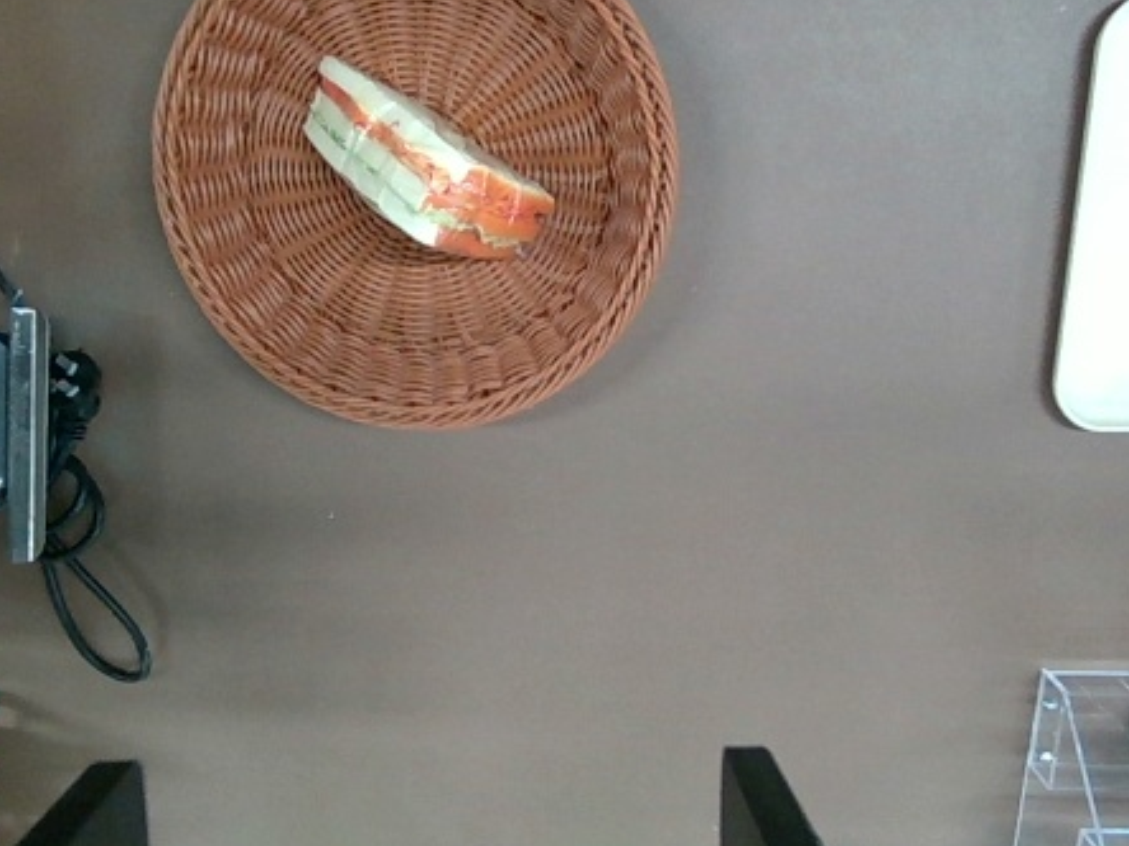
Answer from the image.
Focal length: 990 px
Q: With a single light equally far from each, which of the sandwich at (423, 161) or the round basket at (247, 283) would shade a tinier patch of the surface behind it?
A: The sandwich
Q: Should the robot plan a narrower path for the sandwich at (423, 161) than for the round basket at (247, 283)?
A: Yes
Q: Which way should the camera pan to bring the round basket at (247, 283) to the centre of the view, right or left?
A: Left
